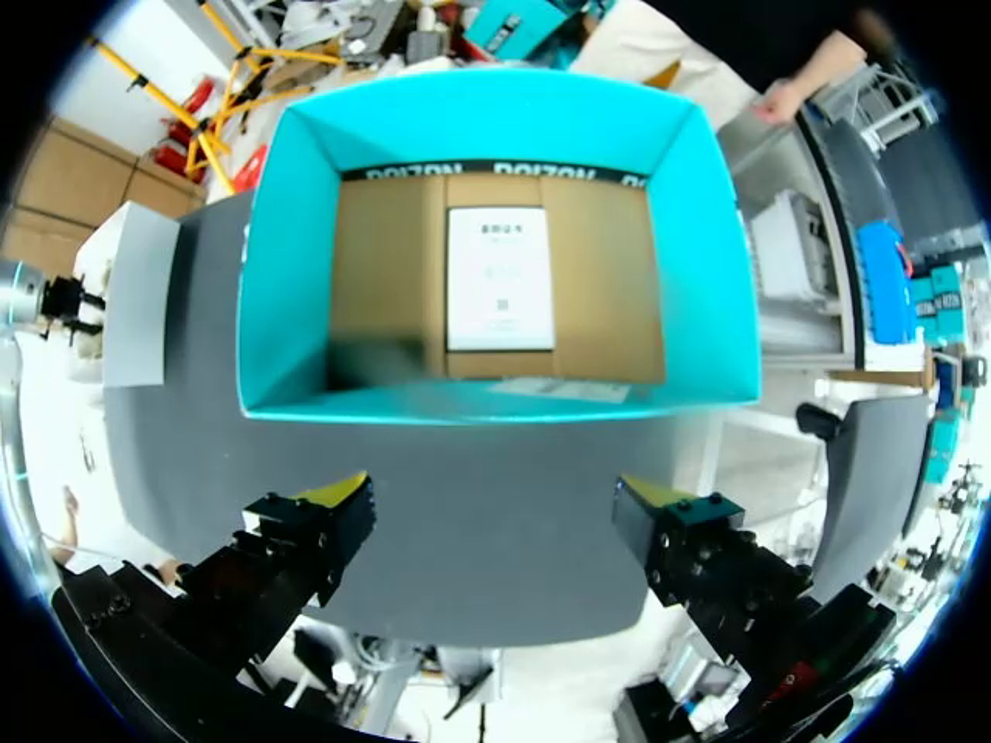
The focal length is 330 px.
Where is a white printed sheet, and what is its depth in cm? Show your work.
Position in the image: (500, 280)
Edge pixels: (448, 279), (550, 279)
Apparent span = 550 - 448 = 102 px
Real span: about 11.1 cm
Distance from the camera = focal length * real span / apparent span = 330 * 11.1 / 102 = 35.9 cm
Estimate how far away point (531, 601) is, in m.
0.351
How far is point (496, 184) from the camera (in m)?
0.341
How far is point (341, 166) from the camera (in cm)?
30.4
